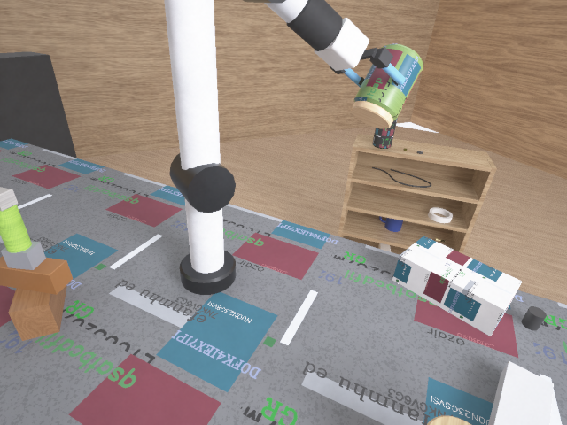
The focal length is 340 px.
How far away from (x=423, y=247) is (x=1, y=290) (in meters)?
0.75

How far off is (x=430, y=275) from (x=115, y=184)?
811mm

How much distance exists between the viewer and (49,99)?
1.74m

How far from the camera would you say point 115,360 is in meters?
0.47

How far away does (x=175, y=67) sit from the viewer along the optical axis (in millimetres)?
425

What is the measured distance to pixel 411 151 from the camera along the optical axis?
1.45 meters

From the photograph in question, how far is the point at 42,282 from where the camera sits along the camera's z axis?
19.13 inches

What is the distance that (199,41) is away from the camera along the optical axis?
1.344 ft

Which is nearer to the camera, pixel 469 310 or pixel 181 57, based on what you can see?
pixel 181 57

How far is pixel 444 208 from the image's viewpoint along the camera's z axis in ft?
5.40

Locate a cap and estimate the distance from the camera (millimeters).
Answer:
[533,318], 554 millimeters

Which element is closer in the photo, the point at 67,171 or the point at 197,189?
the point at 197,189

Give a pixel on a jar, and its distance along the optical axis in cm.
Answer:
[383, 92], 61.1 cm

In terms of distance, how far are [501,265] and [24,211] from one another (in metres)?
2.30

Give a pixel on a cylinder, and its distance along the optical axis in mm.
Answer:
[13,230], 453 mm

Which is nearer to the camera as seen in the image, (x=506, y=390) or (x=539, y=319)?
(x=506, y=390)

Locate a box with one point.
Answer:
[456,283]

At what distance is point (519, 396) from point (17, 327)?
678 mm

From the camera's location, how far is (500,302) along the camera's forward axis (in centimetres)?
53.0

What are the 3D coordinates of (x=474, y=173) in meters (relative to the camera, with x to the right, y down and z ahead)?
(0.874, -0.180, 1.556)

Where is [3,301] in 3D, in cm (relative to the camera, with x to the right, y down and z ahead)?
(-45.5, 14.5, 55.3)
